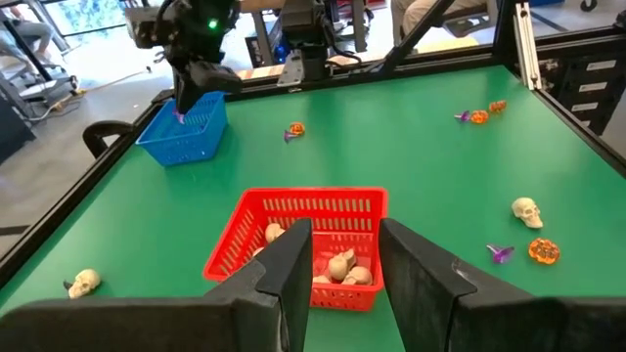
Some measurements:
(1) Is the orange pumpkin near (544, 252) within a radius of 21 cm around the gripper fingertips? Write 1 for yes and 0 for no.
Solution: 0
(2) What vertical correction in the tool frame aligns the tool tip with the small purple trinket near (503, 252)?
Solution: Down 11.2 cm.
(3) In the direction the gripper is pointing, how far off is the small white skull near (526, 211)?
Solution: About 19.2 cm.
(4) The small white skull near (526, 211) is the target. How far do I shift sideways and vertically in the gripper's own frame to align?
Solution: Right 20.2 cm / down 8.4 cm.
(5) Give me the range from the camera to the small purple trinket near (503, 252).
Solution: About 29.8 cm.
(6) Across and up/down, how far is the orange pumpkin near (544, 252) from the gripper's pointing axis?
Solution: Right 19.8 cm / down 10.6 cm.
